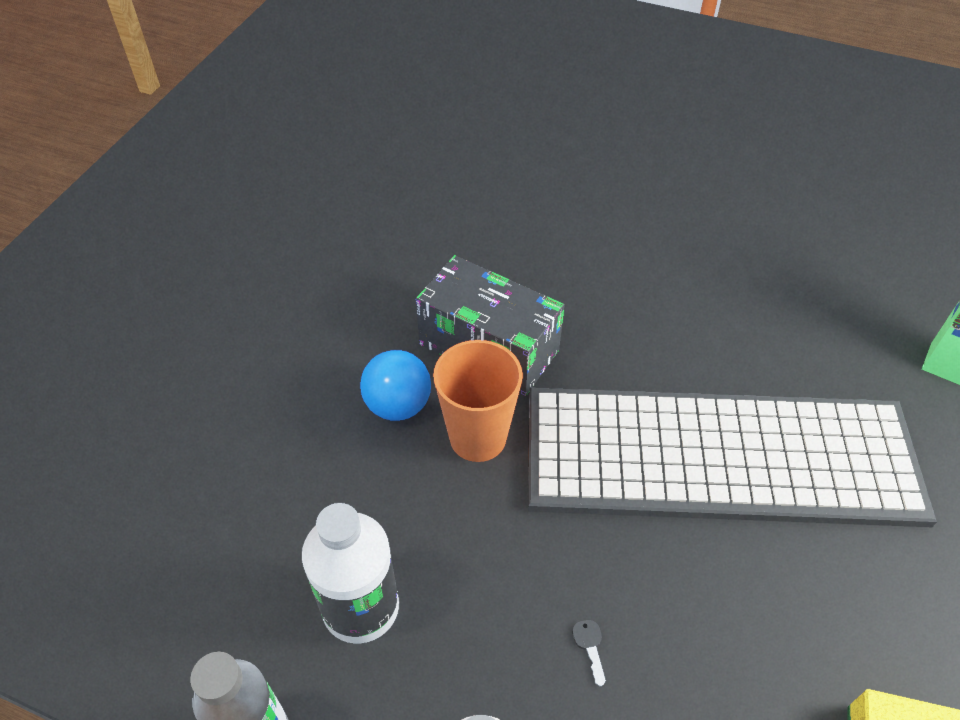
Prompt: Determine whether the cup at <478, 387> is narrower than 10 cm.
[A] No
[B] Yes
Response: [B]

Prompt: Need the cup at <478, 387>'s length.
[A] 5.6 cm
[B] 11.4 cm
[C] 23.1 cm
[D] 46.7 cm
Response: [B]

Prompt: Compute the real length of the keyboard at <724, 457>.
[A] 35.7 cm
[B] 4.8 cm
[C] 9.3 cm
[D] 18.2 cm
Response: [A]

